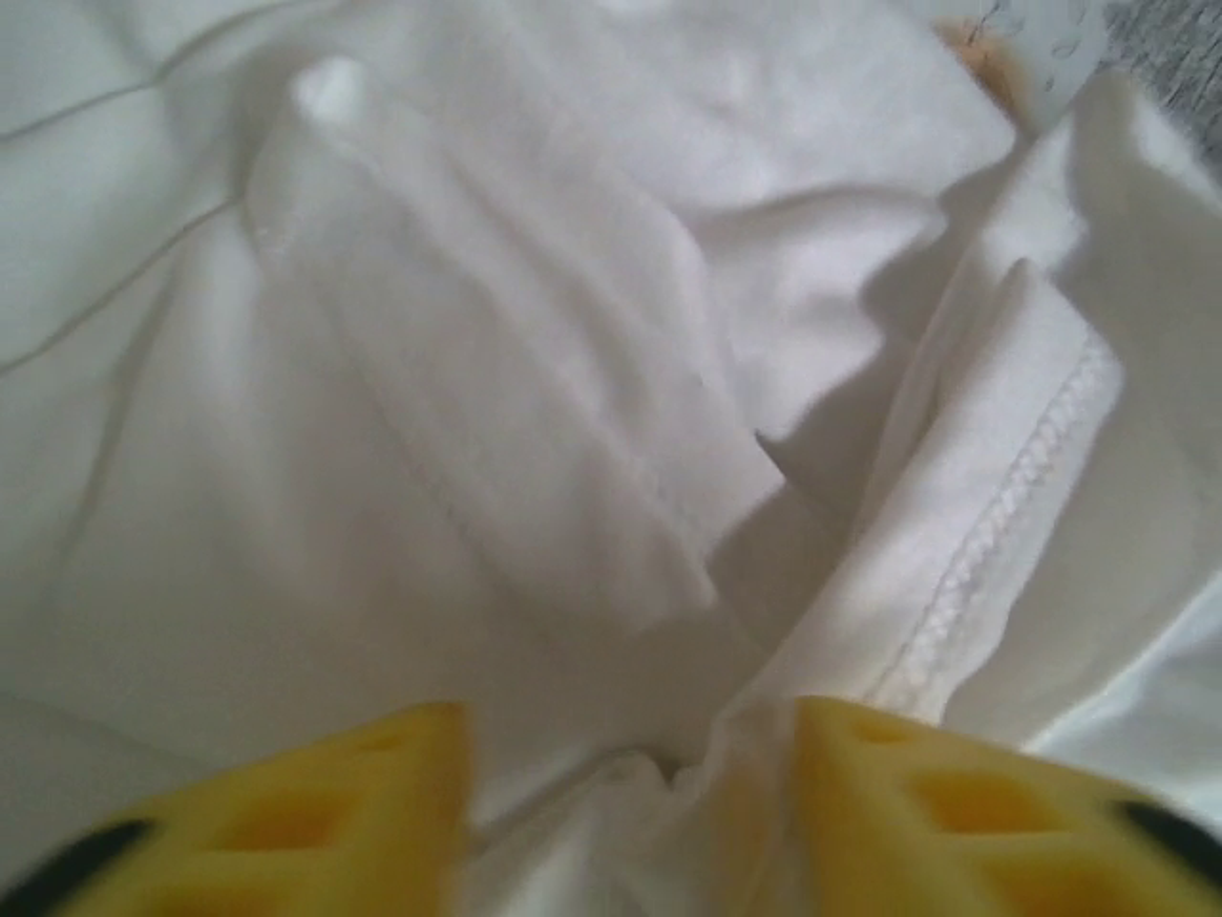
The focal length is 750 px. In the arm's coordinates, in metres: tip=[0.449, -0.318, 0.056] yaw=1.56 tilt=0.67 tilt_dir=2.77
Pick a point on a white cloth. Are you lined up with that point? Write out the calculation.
White cloth: at (799, 383)
Spot straight below the gripper: (590, 703)
Error right in the image ≈ 0.042 m
Error up in the image ≈ 0.055 m
Image right, in the arm's axes = (cos(yaw), sin(yaw)) = (cos(1.56), sin(1.56)) = (0.011, 1.000)
Image up, in the arm's axes = (-sin(yaw), cos(yaw)) = (-1.000, 0.011)
Move = error right × image right + error up × image up = 0.042 × (0.011, 1.000) + 0.055 × (-1.000, 0.011) = (-0.055, 0.043) m
New position = tip + move = (0.449, -0.318) + (-0.055, 0.043) = (0.394, -0.275) m
Length of the move = √((-0.055)² + 0.043²) = 0.070 m
Lined up (within 0.02 m)? 0.070 ≥ 0.02, so no
